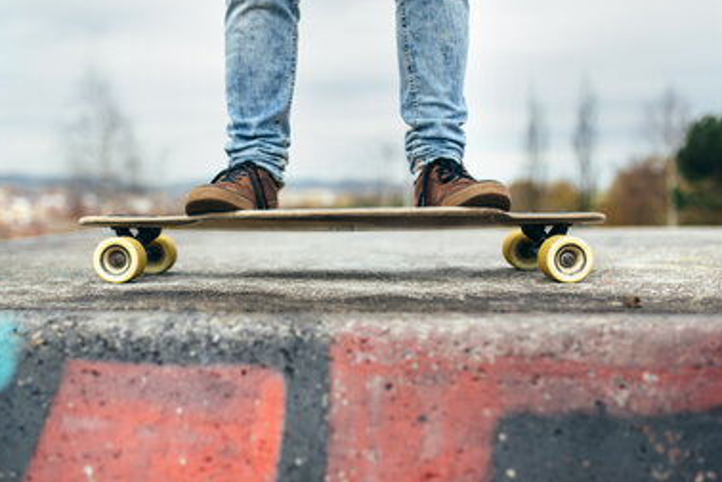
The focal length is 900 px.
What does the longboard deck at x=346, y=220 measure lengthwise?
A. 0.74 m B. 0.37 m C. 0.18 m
A
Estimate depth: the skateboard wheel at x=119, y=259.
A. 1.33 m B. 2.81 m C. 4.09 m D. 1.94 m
A
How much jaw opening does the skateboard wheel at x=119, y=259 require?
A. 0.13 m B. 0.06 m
B
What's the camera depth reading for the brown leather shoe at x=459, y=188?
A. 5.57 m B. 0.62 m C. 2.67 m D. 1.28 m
D
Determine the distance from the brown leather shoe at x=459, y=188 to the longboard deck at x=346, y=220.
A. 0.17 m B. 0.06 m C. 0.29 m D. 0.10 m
A
